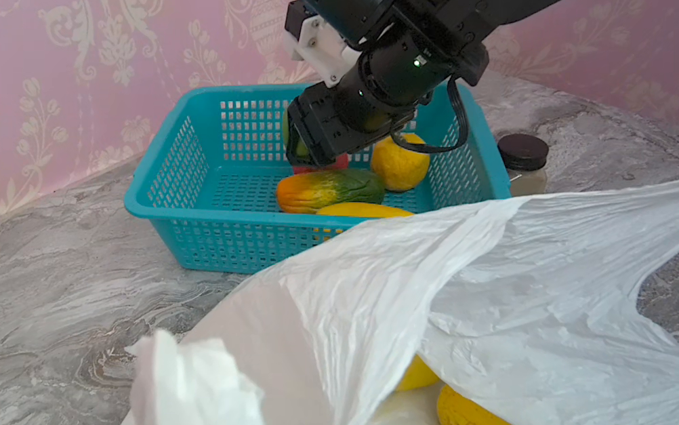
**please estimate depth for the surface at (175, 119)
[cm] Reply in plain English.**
54.0 cm or so.

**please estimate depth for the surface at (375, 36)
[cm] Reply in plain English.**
37.3 cm or so.

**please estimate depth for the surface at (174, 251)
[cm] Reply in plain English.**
46.4 cm or so.

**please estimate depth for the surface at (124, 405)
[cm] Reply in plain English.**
36.7 cm or so.

